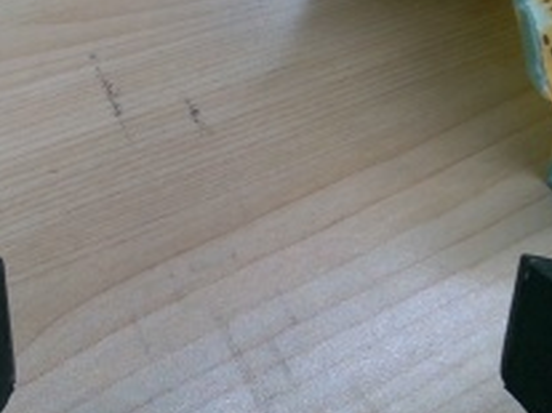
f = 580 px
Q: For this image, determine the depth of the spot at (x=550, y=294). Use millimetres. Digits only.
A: 90
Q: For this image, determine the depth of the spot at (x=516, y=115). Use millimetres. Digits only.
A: 180
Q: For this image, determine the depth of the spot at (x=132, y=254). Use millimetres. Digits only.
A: 148
